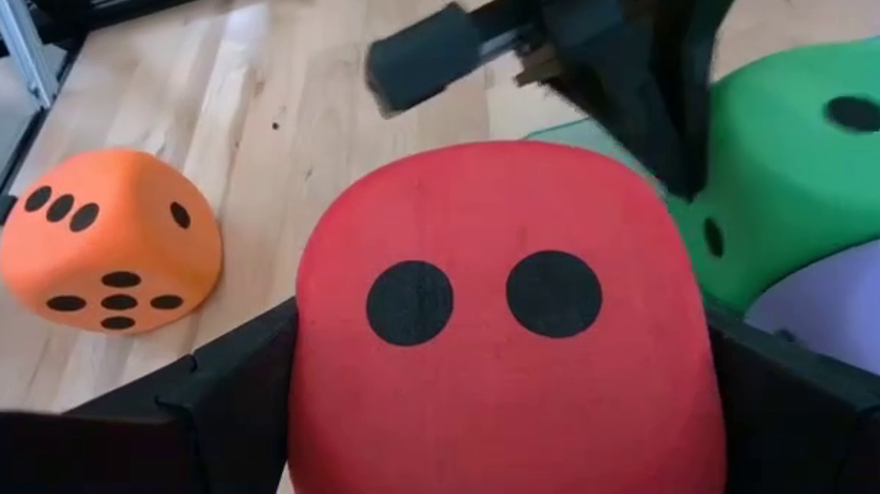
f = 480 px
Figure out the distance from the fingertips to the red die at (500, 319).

Around 0.9 inches to the red die at (500, 319).

